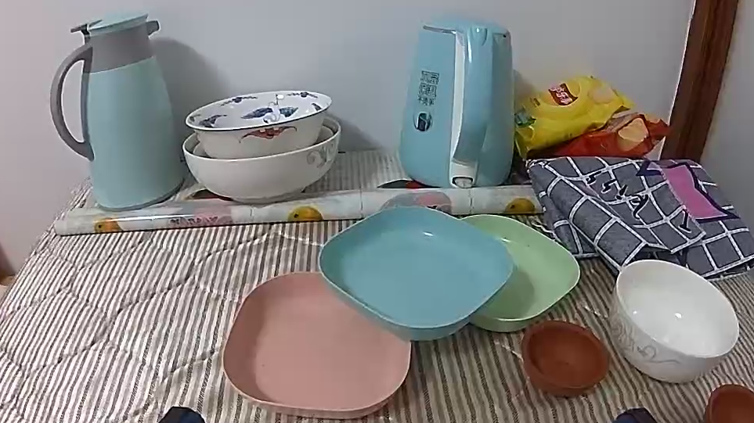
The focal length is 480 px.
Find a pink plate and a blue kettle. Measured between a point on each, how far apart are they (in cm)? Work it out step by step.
Pink plate: at (313, 349), depth ≈ 38.2 cm
Blue kettle: at (466, 103), depth ≈ 46.9 cm
Offset in the image plane ≈ 27.2 cm
Depth offset = 46.9 − 38.2 = 8.7 cm
Distance = √(offset in the image plane² + depth offset²) = √(27.2² + 8.7²) = 28.6 cm
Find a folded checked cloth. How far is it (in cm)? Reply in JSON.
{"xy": [646, 213], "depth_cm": 51.5}
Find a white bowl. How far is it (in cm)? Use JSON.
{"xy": [673, 318], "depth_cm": 40.1}
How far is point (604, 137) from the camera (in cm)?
57.9
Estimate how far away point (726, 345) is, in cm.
33.5
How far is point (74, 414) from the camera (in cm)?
31.0
